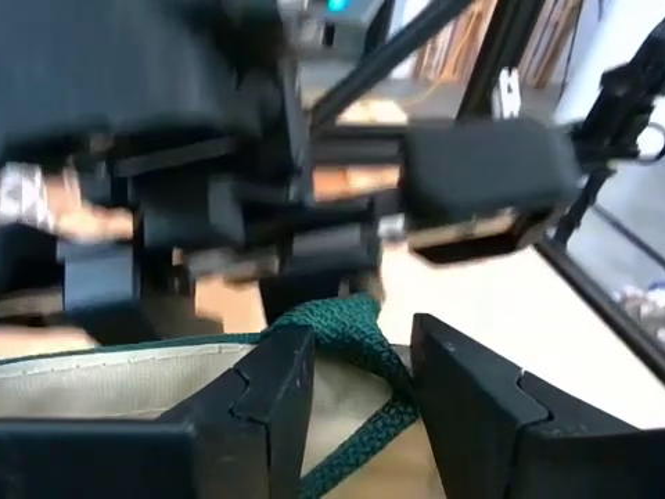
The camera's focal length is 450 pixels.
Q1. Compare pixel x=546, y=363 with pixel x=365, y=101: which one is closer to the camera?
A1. Pixel x=546, y=363.

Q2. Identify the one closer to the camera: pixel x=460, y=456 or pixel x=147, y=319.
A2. Pixel x=460, y=456.

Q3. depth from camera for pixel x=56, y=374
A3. About 9.5 cm.

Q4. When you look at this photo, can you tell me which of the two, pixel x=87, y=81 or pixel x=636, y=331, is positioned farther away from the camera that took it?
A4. Pixel x=636, y=331.

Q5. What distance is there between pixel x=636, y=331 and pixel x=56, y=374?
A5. About 40.5 cm.

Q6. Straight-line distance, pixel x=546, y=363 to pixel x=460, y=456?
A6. About 28.0 cm.

